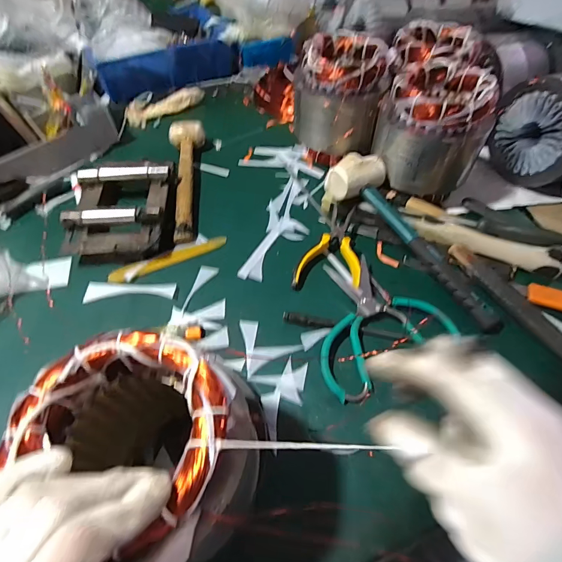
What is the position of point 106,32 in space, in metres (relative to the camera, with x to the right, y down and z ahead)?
(-0.353, -0.502, 0.734)

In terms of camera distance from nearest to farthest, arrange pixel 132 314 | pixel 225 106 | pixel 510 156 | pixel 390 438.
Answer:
1. pixel 390 438
2. pixel 132 314
3. pixel 510 156
4. pixel 225 106

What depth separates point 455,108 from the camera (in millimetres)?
451

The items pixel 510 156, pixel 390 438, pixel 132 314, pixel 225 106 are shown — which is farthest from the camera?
pixel 225 106

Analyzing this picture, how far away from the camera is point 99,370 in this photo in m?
0.257

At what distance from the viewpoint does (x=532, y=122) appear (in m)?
0.560

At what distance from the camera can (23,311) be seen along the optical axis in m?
0.472

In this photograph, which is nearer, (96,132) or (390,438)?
(390,438)

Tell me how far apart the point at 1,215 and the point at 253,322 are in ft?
1.438

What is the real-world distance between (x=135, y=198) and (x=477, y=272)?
535mm

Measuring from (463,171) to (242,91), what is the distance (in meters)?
0.512

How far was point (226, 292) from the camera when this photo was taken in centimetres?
48.5

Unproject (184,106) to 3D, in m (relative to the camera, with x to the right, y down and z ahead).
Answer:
(-0.198, -0.356, 0.743)

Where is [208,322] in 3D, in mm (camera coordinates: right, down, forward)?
(-91, 52, 455)

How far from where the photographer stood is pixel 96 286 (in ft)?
1.615

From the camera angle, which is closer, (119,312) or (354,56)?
(119,312)

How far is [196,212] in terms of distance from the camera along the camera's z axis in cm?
57.5

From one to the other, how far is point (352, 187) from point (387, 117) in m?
0.119

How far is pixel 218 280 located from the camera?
1.628 feet

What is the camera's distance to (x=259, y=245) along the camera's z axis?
0.531 m

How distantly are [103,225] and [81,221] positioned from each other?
0.093ft

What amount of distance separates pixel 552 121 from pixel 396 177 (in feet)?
0.791

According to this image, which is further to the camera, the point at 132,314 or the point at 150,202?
the point at 150,202
